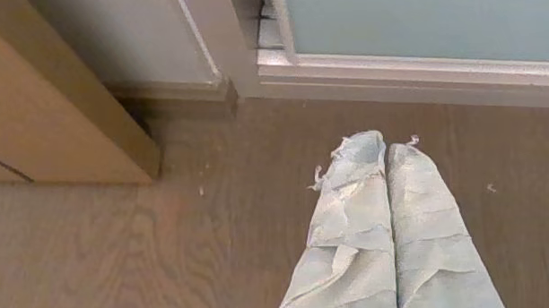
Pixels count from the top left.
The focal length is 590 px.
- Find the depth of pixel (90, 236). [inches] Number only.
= 29.6
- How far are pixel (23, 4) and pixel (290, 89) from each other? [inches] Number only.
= 15.2
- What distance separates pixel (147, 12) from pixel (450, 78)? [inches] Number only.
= 14.5
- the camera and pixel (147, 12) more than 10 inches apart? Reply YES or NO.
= YES.
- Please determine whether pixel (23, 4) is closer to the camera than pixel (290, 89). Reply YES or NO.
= YES.
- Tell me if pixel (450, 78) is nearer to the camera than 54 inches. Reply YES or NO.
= YES.
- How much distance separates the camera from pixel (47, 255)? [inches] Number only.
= 29.5
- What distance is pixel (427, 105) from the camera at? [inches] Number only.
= 30.1
